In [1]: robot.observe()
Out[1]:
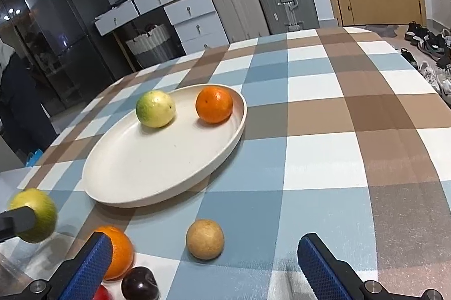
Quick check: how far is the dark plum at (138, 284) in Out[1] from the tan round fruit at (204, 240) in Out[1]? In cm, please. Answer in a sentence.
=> A string stretched from the dark plum at (138, 284) in Out[1] to the tan round fruit at (204, 240) in Out[1] would measure 5.1 cm.
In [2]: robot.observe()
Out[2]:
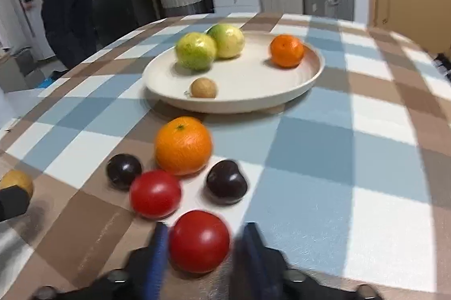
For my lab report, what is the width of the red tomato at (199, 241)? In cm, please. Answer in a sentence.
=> The width across the red tomato at (199, 241) works out to 2.9 cm.
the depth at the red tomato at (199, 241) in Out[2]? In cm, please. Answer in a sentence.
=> The range from the camera to the red tomato at (199, 241) in Out[2] is 10.9 cm.
